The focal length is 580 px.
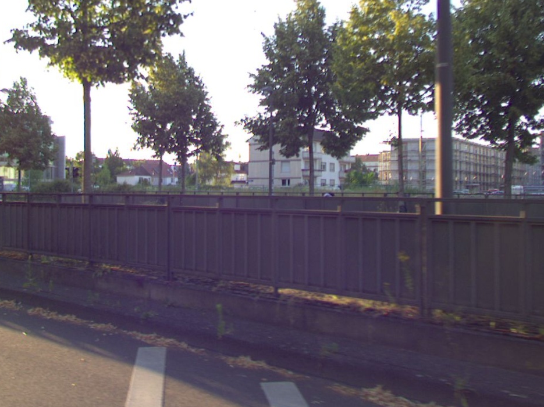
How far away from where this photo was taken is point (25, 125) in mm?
50718

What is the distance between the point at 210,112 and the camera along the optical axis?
131 ft

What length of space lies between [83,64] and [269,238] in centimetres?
365

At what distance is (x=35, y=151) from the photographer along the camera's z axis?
4793 centimetres

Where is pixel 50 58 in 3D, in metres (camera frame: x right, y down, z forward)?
(-3.27, -2.09, 8.16)

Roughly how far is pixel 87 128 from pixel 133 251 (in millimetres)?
2299

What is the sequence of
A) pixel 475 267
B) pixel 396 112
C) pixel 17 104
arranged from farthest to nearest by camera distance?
pixel 17 104 → pixel 396 112 → pixel 475 267

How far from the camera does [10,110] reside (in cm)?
4851

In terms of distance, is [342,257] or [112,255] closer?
[342,257]

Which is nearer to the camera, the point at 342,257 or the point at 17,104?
the point at 342,257

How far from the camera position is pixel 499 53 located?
77.9 feet

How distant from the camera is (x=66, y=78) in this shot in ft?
30.1

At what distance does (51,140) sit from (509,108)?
127 ft

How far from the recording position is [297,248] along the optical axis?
18.1 ft

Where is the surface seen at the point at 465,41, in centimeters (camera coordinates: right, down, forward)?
(494, -412, 1578)

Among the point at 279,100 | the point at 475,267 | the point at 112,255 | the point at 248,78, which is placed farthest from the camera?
the point at 279,100

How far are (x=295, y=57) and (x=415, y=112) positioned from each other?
12626mm

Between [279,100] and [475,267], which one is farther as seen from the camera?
[279,100]

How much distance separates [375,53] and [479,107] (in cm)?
1008

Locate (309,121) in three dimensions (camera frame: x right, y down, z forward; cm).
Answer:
(193, -437, 3187)

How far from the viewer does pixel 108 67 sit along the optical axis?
7.91 m

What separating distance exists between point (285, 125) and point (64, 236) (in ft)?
75.1

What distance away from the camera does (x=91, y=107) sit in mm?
8074
